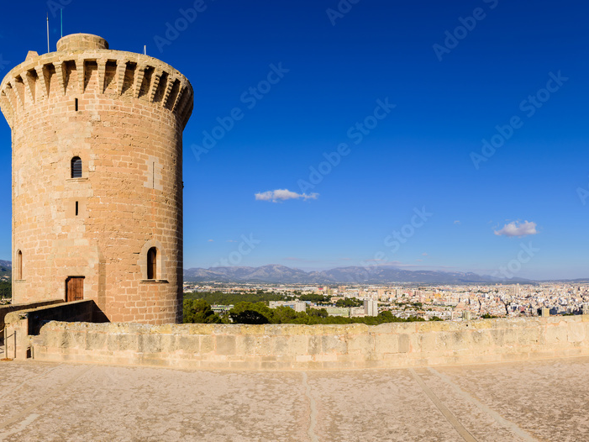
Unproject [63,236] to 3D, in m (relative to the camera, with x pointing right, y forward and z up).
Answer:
(-6.65, 12.89, -0.45)

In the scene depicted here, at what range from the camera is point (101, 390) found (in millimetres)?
6083

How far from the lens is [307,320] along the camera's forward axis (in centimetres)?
3696

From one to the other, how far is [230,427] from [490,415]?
287 centimetres

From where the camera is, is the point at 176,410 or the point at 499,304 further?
the point at 499,304

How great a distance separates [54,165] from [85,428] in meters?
10.4

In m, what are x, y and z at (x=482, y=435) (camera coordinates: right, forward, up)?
(1.86, 4.51, -2.13)

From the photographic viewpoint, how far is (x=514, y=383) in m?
6.32

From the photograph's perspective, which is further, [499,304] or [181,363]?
[499,304]

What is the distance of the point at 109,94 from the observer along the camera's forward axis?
13.3 metres

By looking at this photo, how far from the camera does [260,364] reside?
735 cm

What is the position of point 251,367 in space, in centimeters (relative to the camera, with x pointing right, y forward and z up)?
(-70, 735, -239)

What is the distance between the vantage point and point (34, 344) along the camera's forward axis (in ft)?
26.7

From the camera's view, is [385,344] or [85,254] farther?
[85,254]

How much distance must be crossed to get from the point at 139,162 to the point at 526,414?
11.8 m

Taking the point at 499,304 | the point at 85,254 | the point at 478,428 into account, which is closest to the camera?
the point at 478,428

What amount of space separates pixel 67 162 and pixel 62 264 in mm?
2937

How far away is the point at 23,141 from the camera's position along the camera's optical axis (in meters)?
13.9

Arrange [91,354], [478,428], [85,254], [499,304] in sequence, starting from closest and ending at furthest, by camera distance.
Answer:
[478,428] < [91,354] < [85,254] < [499,304]

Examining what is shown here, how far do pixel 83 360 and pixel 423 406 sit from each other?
225 inches

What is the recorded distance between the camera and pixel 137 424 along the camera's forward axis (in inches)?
190

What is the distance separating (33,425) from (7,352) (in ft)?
14.1

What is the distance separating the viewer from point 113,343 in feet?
25.0
